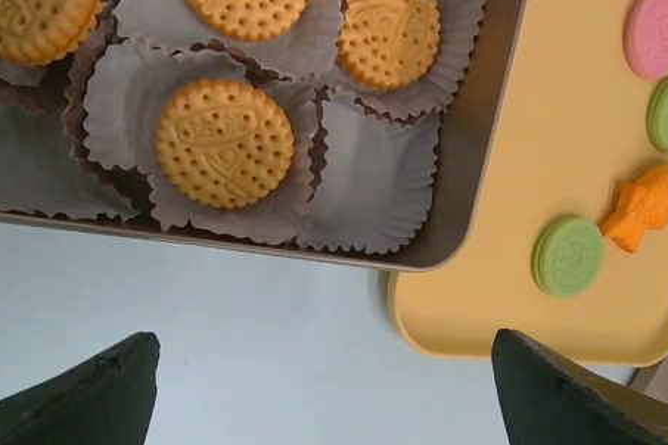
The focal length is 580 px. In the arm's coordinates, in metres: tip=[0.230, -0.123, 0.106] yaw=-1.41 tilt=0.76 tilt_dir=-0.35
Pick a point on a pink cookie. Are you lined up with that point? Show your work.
Pink cookie: pixel (658, 28)
Going straight down, the gripper lands at: (224, 267)
Error right in the image ~ 0.231 m
Error up in the image ~ 0.106 m
Image right, in the arm's axes = (cos(yaw), sin(yaw)) = (cos(-1.41), sin(-1.41)) = (0.160, -0.987)
Image up, in the arm's axes = (-sin(yaw), cos(yaw)) = (0.987, 0.160)
Move = error right * image right + error up * image up = 0.231 * (0.160, -0.987) + 0.106 * (0.987, 0.160) = (0.142, -0.211) m
Target = tip + move = (0.230, -0.123) + (0.142, -0.211) = (0.372, -0.334) m
Distance to move = sqrt(0.142**2 + (-0.211)**2) = 0.254 m
Lined up (within 0.02 m)? 0.254 >= 0.02, so no
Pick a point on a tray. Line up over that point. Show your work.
Tray: pixel (569, 131)
Going straight down, the gripper lands at: (224, 267)
Error right in the image ~ 0.182 m
Error up in the image ~ 0.055 m
Image right, in the arm's axes = (cos(yaw), sin(yaw)) = (cos(-1.41), sin(-1.41)) = (0.160, -0.987)
Image up, in the arm's axes = (-sin(yaw), cos(yaw)) = (0.987, 0.160)
Move = error right * image right + error up * image up = 0.182 * (0.160, -0.987) + 0.055 * (0.987, 0.160) = (0.083, -0.171) m
Target = tip + move = (0.230, -0.123) + (0.083, -0.171) = (0.313, -0.294) m
Distance to move = sqrt(0.083**2 + (-0.171)**2) = 0.190 m
Lined up before moving (within 0.02 m)? 0.190 >= 0.02, so no
